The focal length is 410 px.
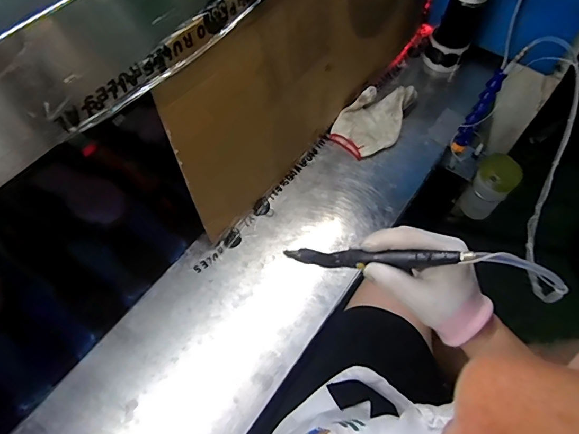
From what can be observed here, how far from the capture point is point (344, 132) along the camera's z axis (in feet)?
2.462

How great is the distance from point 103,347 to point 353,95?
595mm

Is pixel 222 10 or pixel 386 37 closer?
pixel 222 10

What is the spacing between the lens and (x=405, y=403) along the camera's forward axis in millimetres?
417

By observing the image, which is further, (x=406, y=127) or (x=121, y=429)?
(x=406, y=127)

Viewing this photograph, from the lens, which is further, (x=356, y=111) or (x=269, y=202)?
(x=356, y=111)

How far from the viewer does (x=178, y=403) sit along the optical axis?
534mm

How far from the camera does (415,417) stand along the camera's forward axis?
0.332 meters

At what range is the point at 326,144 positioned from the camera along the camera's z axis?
2.456 ft

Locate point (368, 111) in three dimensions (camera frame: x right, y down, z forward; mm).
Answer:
(152, -201, 776)

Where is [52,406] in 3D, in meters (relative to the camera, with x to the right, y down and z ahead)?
(-0.297, 0.238, 0.521)

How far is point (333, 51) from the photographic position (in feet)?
2.058

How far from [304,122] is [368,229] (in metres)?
0.206

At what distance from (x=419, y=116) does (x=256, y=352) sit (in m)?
0.539

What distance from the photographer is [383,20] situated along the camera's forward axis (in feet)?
2.353

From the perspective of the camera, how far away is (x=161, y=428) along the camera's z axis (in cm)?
52.0

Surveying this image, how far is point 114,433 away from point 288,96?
49.5 centimetres

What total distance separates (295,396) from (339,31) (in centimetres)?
53.8

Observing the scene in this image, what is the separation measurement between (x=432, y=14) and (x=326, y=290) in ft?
2.182

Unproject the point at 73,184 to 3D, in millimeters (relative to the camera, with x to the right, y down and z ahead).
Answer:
(-342, -52, 654)

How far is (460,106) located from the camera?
80.2 centimetres

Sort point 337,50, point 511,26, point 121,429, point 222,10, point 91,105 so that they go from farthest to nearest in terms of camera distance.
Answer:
1. point 511,26
2. point 337,50
3. point 121,429
4. point 222,10
5. point 91,105

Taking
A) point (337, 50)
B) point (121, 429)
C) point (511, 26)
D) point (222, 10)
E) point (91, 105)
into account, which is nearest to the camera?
point (91, 105)
